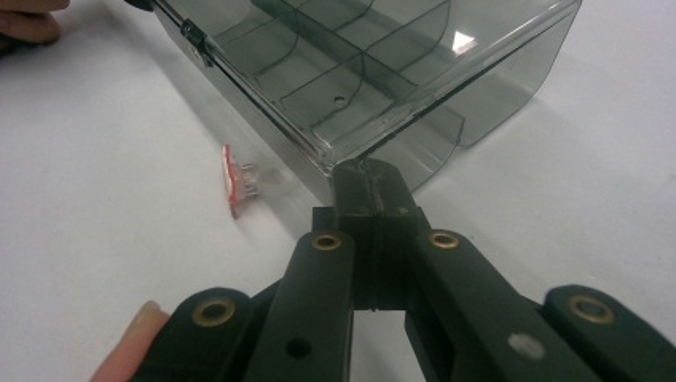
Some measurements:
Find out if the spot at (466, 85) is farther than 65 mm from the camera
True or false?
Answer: true
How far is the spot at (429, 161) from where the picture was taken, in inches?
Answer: Its depth is about 5.7 in.
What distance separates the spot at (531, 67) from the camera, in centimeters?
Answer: Roughly 14.3 cm from the viewpoint.
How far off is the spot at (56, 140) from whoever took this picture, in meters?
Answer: Approximately 0.197 m.
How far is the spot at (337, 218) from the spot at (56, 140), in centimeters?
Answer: The distance is about 20.3 cm.
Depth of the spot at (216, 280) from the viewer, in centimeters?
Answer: 13.6 cm from the camera.
